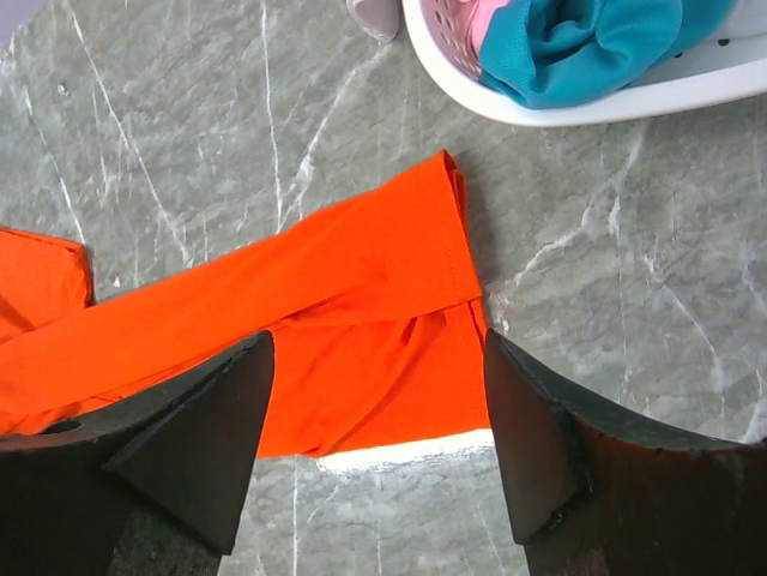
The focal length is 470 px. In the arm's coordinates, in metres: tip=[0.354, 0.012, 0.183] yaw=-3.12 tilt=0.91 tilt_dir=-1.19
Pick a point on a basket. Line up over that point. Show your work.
Basket: pixel (599, 114)
Spot straight below the gripper: (496, 303)
Error right in the image ≈ 0.063 m
Error up in the image ≈ 0.088 m
Image right, in the arm's axes = (cos(yaw), sin(yaw)) = (cos(-3.12), sin(-3.12)) = (-1.000, -0.022)
Image up, in the arm's axes = (-sin(yaw), cos(yaw)) = (0.022, -1.000)
Move = error right × image right + error up × image up = 0.063 × (-1.000, -0.022) + 0.088 × (0.022, -1.000) = (-0.061, -0.089) m
Target = tip + move = (0.354, 0.012) + (-0.061, -0.089) = (0.293, -0.077) m
Length of the move = √((-0.061)² + (-0.089)²) = 0.108 m
Lined up already (within 0.02 m)? 0.108 ≥ 0.02, so no
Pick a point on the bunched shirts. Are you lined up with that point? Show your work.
Bunched shirts: pixel (575, 49)
Spot straight below the gripper: (496, 303)
Error right in the image ≈ 0.053 m
Error up in the image ≈ 0.120 m
Image right, in the arm's axes = (cos(yaw), sin(yaw)) = (cos(-3.12), sin(-3.12)) = (-1.000, -0.022)
Image up, in the arm's axes = (-sin(yaw), cos(yaw)) = (0.022, -1.000)
Move = error right × image right + error up × image up = 0.053 × (-1.000, -0.022) + 0.120 × (0.022, -1.000) = (-0.050, -0.121) m
Target = tip + move = (0.354, 0.012) + (-0.050, -0.121) = (0.304, -0.109) m
Length of the move = √((-0.050)² + (-0.121)²) = 0.131 m
Lined up (within 0.02 m)? 0.131 ≥ 0.02, so no
